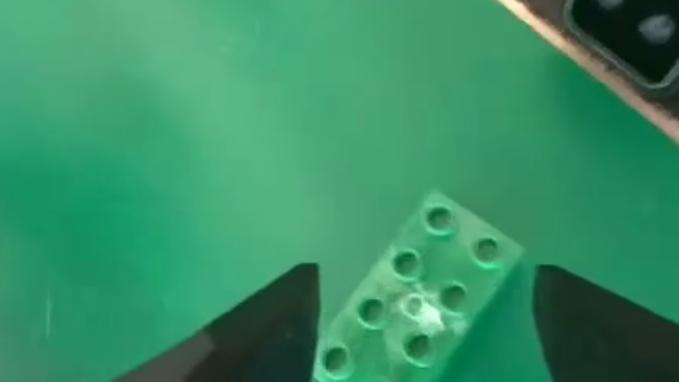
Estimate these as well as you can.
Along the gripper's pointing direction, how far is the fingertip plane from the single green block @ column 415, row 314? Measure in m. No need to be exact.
0.02 m

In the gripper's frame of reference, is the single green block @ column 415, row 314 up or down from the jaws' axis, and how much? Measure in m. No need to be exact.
down: 0.02 m

